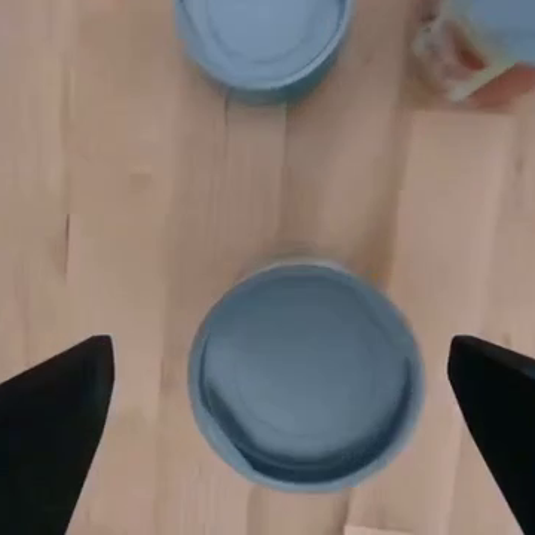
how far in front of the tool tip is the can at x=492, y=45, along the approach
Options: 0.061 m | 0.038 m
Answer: 0.061 m
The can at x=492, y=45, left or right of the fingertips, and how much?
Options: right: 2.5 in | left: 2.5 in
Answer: right: 2.5 in
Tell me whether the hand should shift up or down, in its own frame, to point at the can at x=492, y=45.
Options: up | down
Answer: up
